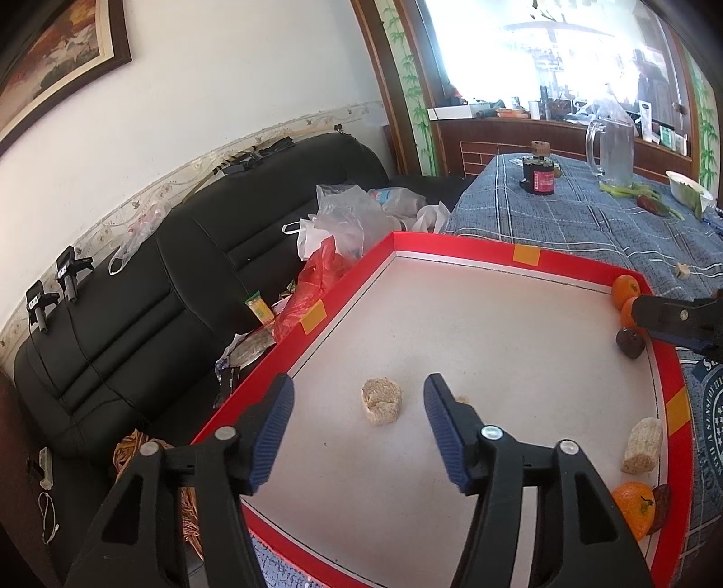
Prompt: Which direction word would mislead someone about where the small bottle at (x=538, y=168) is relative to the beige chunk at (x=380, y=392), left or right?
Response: Left.

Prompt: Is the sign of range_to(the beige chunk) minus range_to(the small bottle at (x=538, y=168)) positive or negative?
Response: Negative.

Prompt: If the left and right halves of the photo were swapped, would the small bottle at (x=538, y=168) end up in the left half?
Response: Yes.

